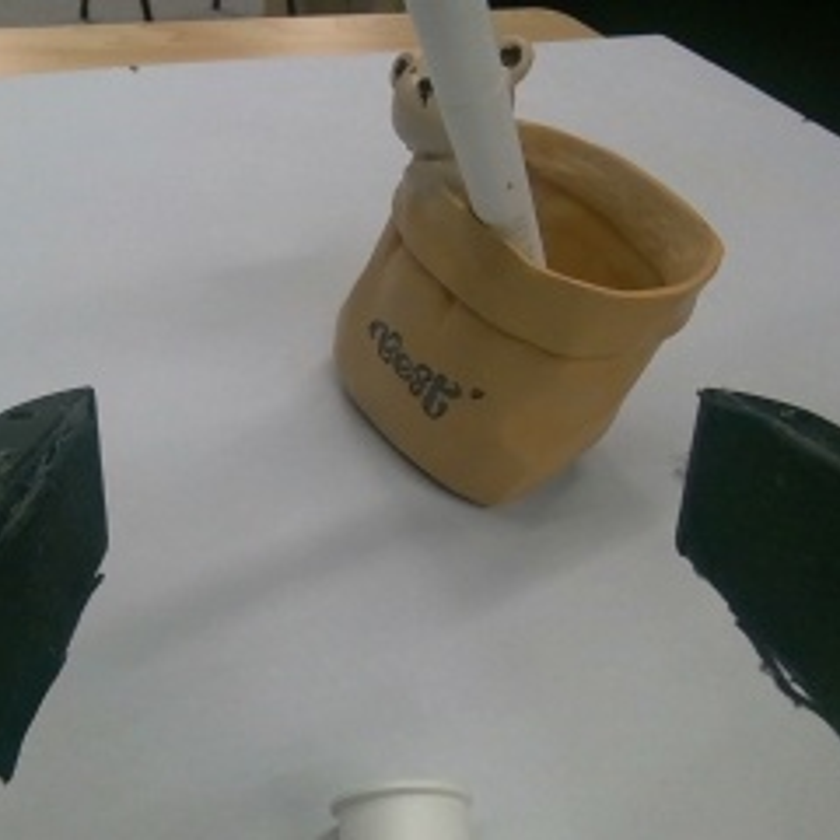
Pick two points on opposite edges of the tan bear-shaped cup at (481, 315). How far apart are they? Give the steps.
Real span ≈ 9.8 cm
Edges: (412, 456), (570, 136)
Apparent span = √((570 − 412)² + (456 − 136)²) = 357 px
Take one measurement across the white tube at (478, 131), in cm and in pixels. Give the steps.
Real span ≈ 1.2 cm
Edges: (453, 140), (513, 121)
Apparent span = √((513 − 453)² + (140 − 121)²) = 63 px
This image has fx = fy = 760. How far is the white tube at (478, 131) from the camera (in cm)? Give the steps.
Depth = focal length × real span ÷ apparent span = 760 × 1.2 ÷ 63 = 14.5 cm
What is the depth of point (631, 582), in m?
0.205
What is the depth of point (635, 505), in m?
0.225
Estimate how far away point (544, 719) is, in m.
0.174
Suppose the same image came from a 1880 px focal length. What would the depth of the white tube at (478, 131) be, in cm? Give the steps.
Depth = focal length × real span ÷ apparent span = 1880 × 1.2 ÷ 63 = 35.8 cm
